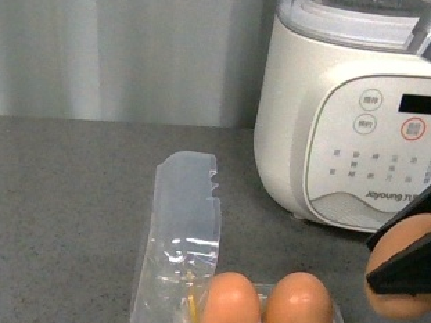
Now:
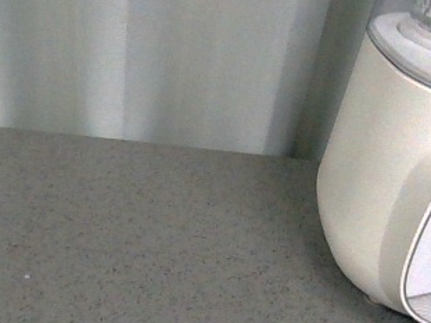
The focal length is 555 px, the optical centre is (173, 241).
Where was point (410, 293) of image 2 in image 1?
[312, 196]
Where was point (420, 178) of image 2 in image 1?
[306, 103]
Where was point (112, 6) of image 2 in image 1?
[86, 7]
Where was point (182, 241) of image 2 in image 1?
[146, 185]
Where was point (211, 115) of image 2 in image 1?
[174, 95]
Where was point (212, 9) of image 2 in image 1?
[167, 5]
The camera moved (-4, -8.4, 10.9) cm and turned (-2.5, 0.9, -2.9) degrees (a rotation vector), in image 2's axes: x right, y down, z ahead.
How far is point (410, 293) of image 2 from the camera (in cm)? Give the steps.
In image 1: (312, 196)
Lens distortion: small
Corrected for the turn = (312, 196) rotated by (2.5, -0.9, 2.9) degrees = (306, 179)
Disparity in y = 179 − 293 = -114 px
Pixels from centre = 179 − 241 = -62 px
Depth = (focal length × move down − pixels from centre × move ahead) ÷ disparity = (555 × (-8.4) − (-62) × 10.9) ÷ (-114) = (-4662 − (-675.8)) ÷ (-114) = -3986.2 ÷ (-114) = 35.0 cm
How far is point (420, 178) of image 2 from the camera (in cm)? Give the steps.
In image 1: (306, 103)
Lens distortion: small
Corrected for the turn = (306, 103) rotated by (2.5, -0.9, 2.9) degrees = (306, 84)
Disparity in x = 306 − 420 = -114 px
Pixels from centre = 306 − 173 = 133 px
Depth = (focal length × move right − pixels from centre × move ahead) ÷ disparity = (555 × (-4) − 133 × 10.9) ÷ (-114) = (-2220 − 1449.7) ÷ (-114) = -3669.7 ÷ (-114) = 32.2 cm
